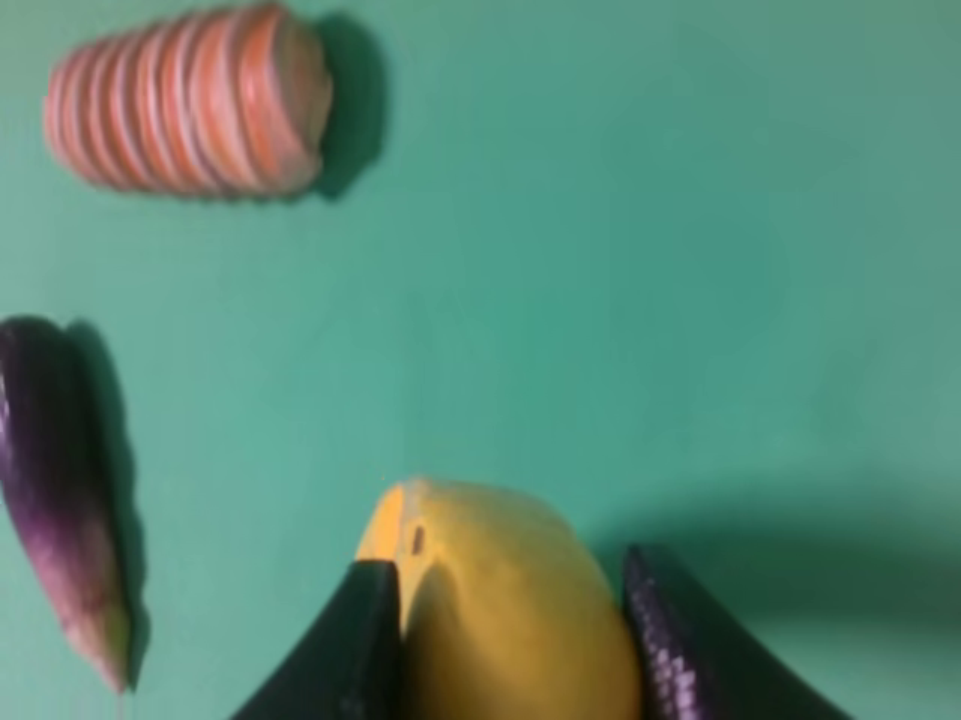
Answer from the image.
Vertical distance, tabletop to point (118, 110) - 41 millimeters
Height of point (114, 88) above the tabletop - 39 millimeters
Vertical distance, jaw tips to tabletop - 126 millimeters
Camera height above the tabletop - 224 millimeters
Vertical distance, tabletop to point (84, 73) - 39 millimeters
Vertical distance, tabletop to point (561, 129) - 0 millimeters
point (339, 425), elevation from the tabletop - 0 millimeters
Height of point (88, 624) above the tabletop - 16 millimeters
